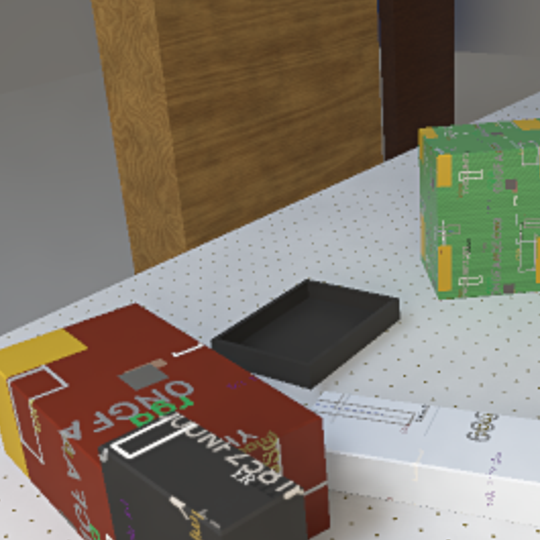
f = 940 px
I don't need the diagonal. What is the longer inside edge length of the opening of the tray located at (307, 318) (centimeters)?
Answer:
8.1
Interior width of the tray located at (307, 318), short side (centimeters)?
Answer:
5.6
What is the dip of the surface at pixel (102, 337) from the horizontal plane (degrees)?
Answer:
0
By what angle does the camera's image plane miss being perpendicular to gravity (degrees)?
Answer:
68
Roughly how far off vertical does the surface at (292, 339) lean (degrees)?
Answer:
90
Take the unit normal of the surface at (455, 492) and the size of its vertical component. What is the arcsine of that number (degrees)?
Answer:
0
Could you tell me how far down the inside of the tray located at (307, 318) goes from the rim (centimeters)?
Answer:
1.0
